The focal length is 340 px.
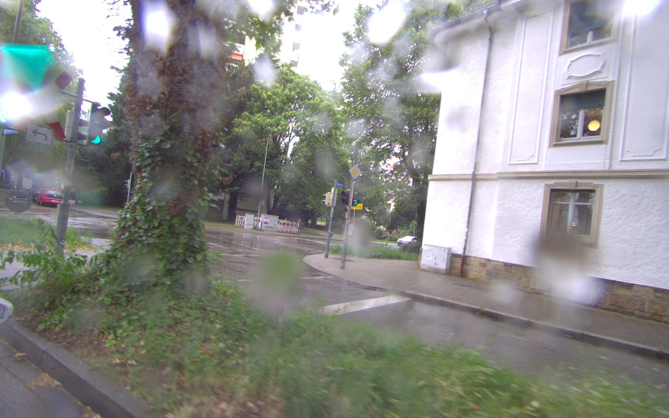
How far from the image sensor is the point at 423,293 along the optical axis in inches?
363

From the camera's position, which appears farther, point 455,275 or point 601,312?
point 455,275

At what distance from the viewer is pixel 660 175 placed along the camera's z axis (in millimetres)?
9178

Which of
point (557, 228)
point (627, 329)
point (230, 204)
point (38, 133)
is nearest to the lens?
point (38, 133)

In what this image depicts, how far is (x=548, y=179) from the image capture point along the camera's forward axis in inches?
440

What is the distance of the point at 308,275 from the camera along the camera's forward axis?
10345 mm

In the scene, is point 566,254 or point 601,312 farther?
point 566,254

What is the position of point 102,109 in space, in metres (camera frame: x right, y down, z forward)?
(-4.53, -2.03, 6.67)

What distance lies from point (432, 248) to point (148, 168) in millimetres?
28602

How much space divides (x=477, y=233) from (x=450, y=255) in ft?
4.19

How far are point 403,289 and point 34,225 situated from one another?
1068 cm

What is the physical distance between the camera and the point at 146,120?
3042 centimetres

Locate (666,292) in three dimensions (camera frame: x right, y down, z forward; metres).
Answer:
(8.52, 1.83, 8.87)

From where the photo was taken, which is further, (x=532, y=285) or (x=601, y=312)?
(x=532, y=285)

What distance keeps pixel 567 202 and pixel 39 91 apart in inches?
535

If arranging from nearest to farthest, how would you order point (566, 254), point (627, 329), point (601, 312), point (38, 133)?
point (38, 133) → point (627, 329) → point (601, 312) → point (566, 254)

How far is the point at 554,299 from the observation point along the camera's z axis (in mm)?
10595

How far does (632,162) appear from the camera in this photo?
9.68m

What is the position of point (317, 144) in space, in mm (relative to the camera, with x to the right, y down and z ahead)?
(-1901, -7228, 34966)

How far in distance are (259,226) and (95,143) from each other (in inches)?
1027

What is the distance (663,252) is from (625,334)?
3.59 meters

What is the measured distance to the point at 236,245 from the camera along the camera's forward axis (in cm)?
3147

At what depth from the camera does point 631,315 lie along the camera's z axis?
9.33m
